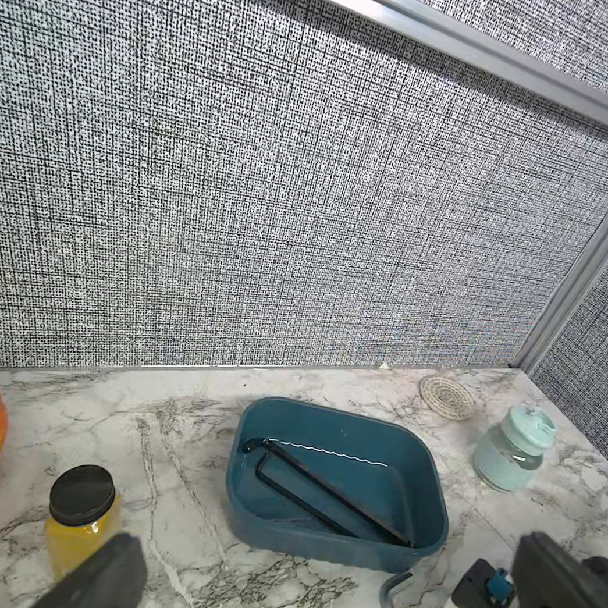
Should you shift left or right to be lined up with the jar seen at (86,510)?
Left.
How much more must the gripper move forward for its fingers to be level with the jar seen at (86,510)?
About 5.4 in.
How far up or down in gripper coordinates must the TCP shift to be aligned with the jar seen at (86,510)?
Down 6.1 in.
